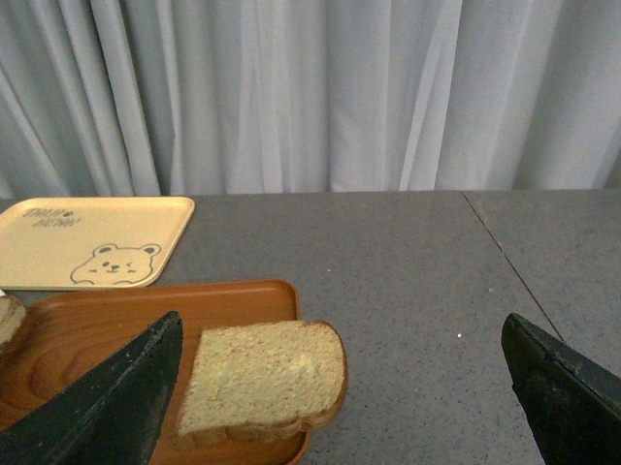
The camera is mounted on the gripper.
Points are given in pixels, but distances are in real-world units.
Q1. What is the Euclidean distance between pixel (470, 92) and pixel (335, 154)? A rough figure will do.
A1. 22 centimeters

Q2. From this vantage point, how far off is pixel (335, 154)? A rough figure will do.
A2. 64 centimeters

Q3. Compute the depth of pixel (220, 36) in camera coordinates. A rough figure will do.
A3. 54 centimeters

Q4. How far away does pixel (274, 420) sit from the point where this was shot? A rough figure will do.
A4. 30 centimeters

